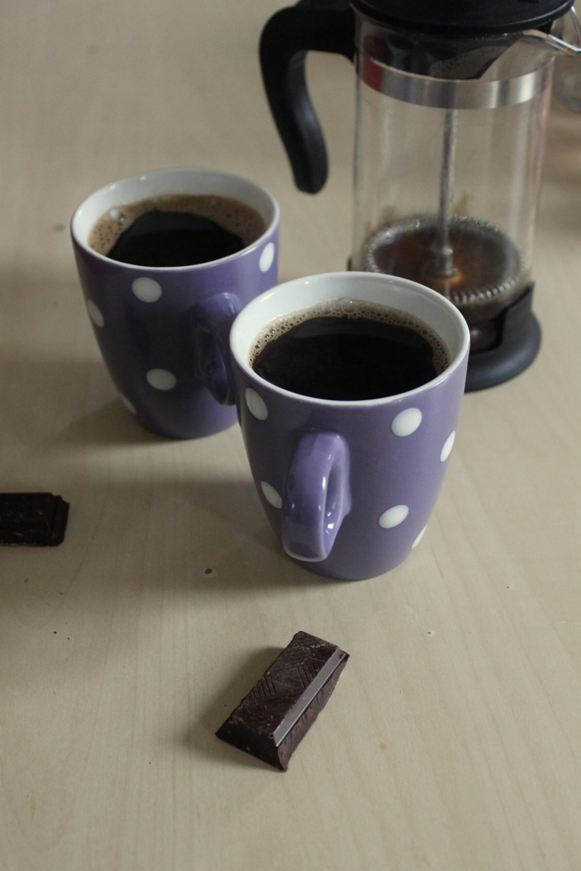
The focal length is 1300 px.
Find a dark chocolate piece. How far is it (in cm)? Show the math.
Pixel: (286, 700)
Endpoints: (245, 751), (327, 641)
Span in the image = √((327 − 245)² + (751 − 641)²) = 137 px
Real span ≈ 4.6 cm
Depth = focal length × real span ÷ span in the image = 1300 × 4.6 ÷ 137 = 43.6 cm
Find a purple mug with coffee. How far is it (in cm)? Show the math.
Pixel: (350, 445)
Endpoints: (345, 578), (353, 273)
Span in the image = √((353 − 345)² + (578 − 273)²) = 305 px
Real span ≈ 10.6 cm
Depth = focal length × real span ÷ span in the image = 1300 × 10.6 ÷ 305 = 45.2 cm
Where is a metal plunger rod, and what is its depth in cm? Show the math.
Pixel: (446, 198)
Endpoints: (441, 274), (451, 109)
Span in the image = √((451 − 441)² + (274 − 109)²) = 165 px
Real span ≈ 7.3 cm
Depth = focal length × real span ÷ span in the image = 1300 × 7.3 ÷ 165 = 57.5 cm
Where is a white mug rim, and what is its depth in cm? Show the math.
Pixel: (352, 277)
Endpoints: (230, 338), (469, 336)
Span in the image = √((469 − 230)² + (338 − 336)²) = 239 px
Real span ≈ 8.4 cm
Depth = focal length × real span ÷ span in the image = 1300 × 8.4 ÷ 239 = 45.7 cm
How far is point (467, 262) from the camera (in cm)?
58.7
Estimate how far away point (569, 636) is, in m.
0.468
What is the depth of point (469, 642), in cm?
46.9
